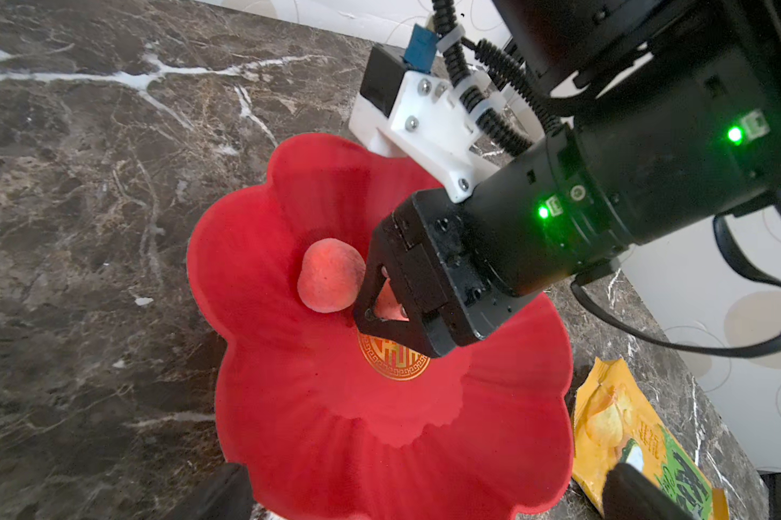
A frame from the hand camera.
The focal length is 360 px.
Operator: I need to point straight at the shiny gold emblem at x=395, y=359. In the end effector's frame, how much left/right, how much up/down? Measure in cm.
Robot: Move 2.1 cm to the left and 7.1 cm down.
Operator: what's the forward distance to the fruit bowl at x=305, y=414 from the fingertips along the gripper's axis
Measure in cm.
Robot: 7.5 cm more.
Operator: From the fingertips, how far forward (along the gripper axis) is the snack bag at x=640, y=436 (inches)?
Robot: 6.9 in or so.
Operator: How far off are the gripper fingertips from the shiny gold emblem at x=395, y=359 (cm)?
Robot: Distance is 15.4 cm.
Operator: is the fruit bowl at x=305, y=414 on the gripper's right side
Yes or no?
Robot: no
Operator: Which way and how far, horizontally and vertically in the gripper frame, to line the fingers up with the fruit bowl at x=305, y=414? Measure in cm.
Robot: To center the fruit bowl at x=305, y=414 on the tool axis, the gripper moves 6.3 cm to the left and 5.6 cm down.
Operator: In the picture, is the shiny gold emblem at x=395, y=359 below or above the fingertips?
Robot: In the picture, the shiny gold emblem at x=395, y=359 is above the fingertips.
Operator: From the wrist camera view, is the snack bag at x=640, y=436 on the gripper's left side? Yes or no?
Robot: no
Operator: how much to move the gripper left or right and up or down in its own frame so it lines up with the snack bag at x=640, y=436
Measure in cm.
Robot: Aligning the claw with the snack bag at x=640, y=436 in the gripper's own frame takes 20.2 cm to the right and 18.9 cm down.
